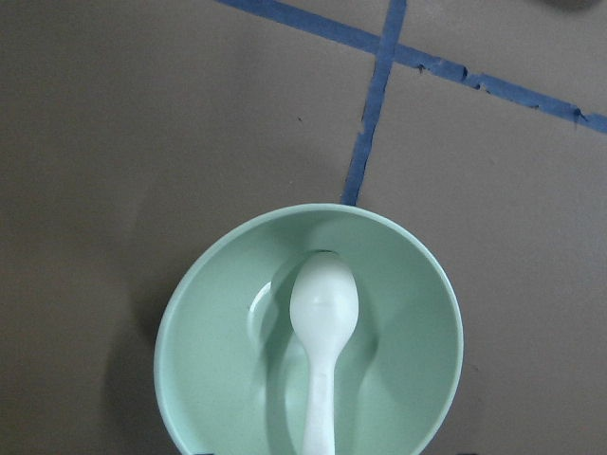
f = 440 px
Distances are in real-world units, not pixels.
distance from the point at (471, 35) to the point at (115, 27) is roughly 18.7 cm
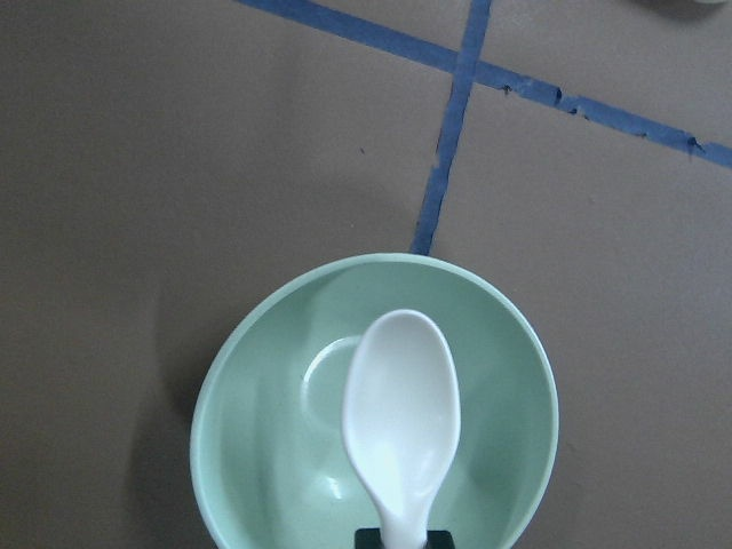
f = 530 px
distance from the point at (543, 320) to the point at (112, 460) is roughly 20.5 cm
